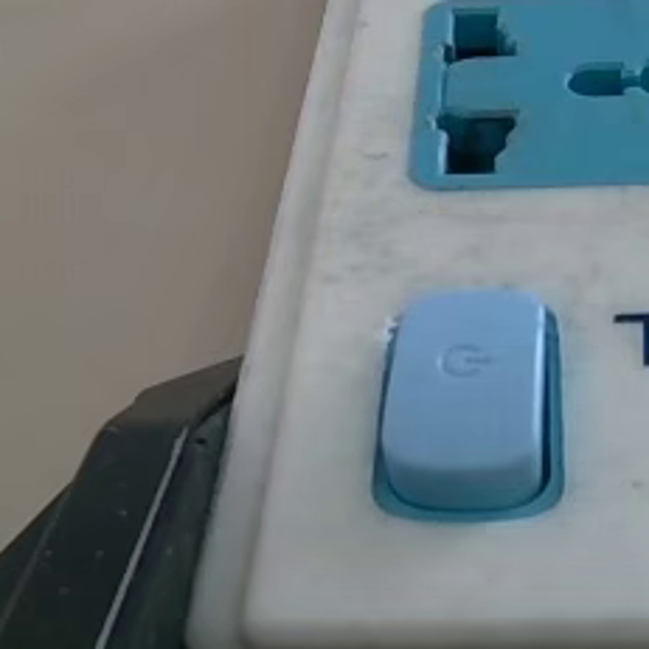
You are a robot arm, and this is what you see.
Q: Which word should not go in the gap of 'in real life, the power strip is ___ than the blue switch', bigger or smaller?
A: smaller
Q: If I'm setting the power strip down, will it need more room than the blue switch?
A: yes
Q: Assuming the lens faces south, is the power strip east or west of the blue switch?
A: west
Q: Suppose the blue switch leans over sideways onto the power strip. Which side of the blue switch should be propped, right or left, camera's view?
A: right
